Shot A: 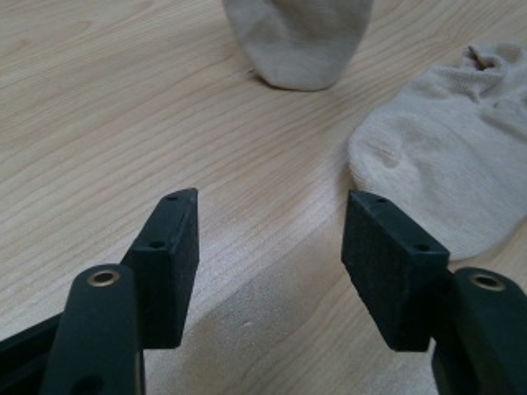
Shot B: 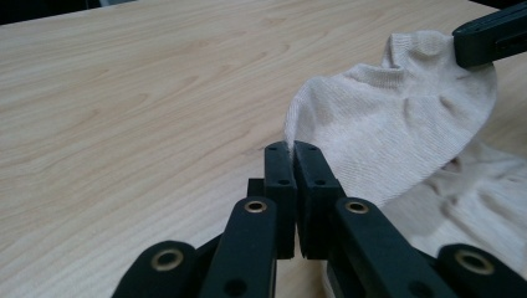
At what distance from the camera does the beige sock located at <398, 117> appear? Approx. 14.9 cm.
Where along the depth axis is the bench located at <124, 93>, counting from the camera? Approx. 24.5 cm.
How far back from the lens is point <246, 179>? Approx. 18.4 cm.
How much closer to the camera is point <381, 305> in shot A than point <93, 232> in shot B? 7.3 cm.
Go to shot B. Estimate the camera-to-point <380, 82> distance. Approx. 17.0 cm.
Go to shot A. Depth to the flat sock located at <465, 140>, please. Approx. 17.6 cm.
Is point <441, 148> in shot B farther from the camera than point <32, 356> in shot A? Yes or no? Yes.
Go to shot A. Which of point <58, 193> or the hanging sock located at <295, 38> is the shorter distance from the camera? Point <58, 193>.
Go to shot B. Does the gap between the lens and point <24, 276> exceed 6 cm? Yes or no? Yes.
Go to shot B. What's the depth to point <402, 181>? Approx. 11.7 cm.
